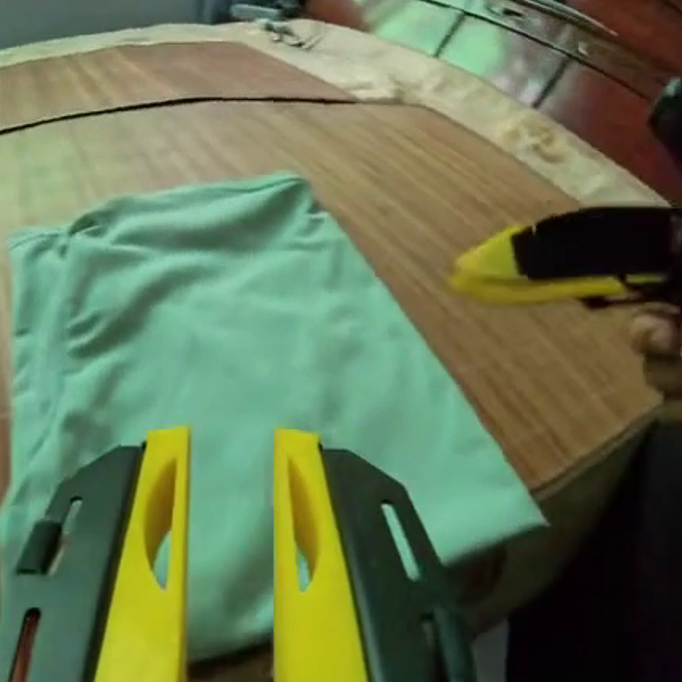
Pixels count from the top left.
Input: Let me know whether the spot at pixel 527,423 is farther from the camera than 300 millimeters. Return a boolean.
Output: true
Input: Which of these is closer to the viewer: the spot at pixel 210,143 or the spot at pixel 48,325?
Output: spot at pixel 48,325
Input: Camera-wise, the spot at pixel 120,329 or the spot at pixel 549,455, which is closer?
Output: spot at pixel 120,329
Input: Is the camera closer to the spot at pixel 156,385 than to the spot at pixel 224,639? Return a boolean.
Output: false
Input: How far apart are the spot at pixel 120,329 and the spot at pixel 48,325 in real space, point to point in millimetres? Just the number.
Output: 67
